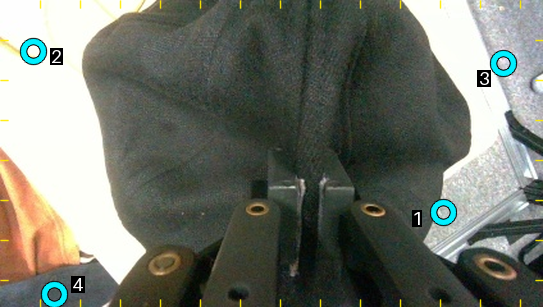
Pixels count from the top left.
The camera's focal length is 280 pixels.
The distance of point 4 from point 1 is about 1283 millimetres.
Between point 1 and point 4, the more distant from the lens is point 1.
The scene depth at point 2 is 324 millimetres.
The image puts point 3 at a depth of 1098 millimetres.
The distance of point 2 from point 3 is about 1450 millimetres.
